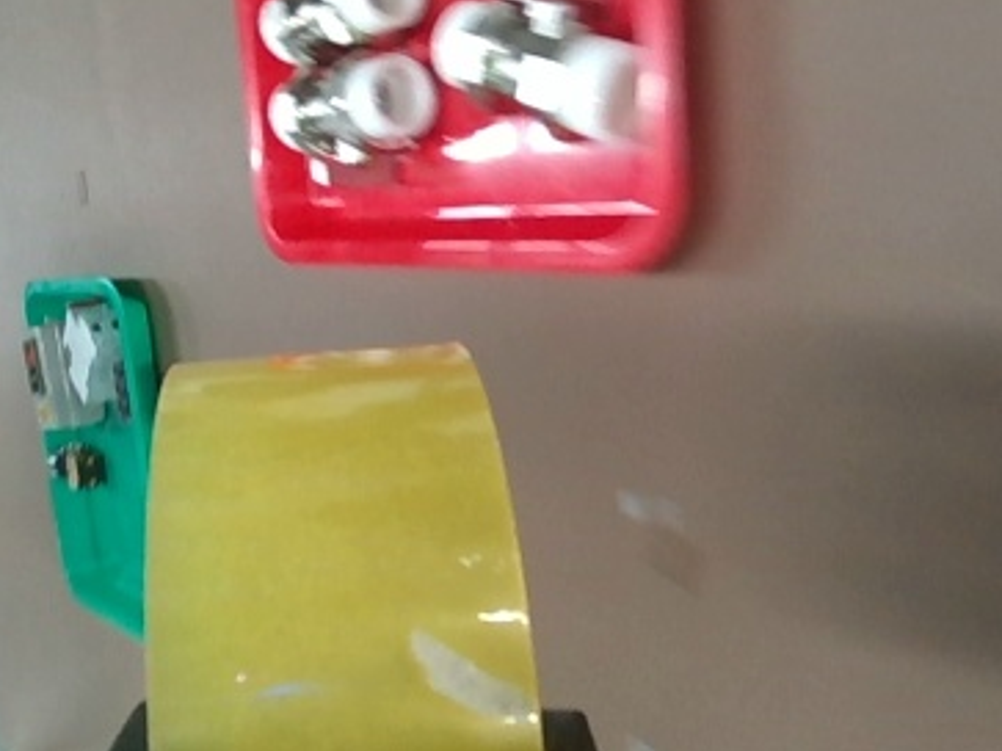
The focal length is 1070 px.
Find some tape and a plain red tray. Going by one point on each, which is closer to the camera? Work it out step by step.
Tape: pixel (343, 675), depth ~ 13.3 cm
Plain red tray: pixel (492, 191), depth ~ 53.1 cm
Comparison: 13.3 < 53.1
Answer: tape
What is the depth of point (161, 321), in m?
0.883
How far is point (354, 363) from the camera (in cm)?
16.2
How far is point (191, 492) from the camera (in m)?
0.143
